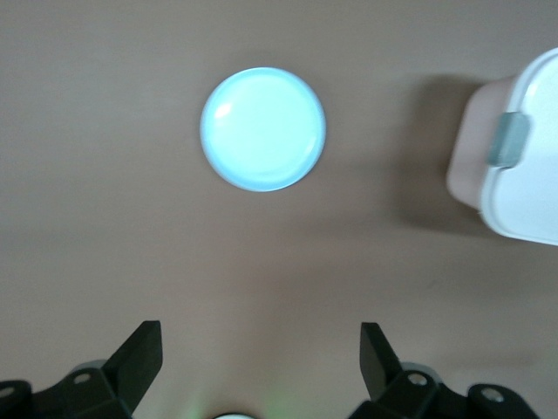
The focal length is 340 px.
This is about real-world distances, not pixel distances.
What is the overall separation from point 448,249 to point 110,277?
60.0 centimetres

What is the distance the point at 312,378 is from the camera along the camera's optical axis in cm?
65.8

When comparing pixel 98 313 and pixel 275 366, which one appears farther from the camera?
pixel 275 366

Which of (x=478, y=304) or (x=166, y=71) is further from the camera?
(x=478, y=304)

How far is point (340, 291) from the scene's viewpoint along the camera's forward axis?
0.61 metres

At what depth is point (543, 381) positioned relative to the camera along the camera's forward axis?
27.37 inches

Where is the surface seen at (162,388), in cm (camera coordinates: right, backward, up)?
(-22.8, -64.2, -33.4)

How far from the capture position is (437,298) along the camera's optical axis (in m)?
0.63

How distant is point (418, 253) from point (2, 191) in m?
0.70

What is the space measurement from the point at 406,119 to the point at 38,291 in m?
0.69

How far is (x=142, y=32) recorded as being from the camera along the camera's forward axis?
1.612 feet

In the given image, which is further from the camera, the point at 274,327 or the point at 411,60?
the point at 274,327

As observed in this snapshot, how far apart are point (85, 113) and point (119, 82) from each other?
70 millimetres

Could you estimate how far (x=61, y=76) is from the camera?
1.637ft

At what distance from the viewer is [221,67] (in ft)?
1.67

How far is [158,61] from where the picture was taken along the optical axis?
50.2 centimetres

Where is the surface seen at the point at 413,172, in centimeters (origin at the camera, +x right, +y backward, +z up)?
(22.2, -56.8, 6.9)
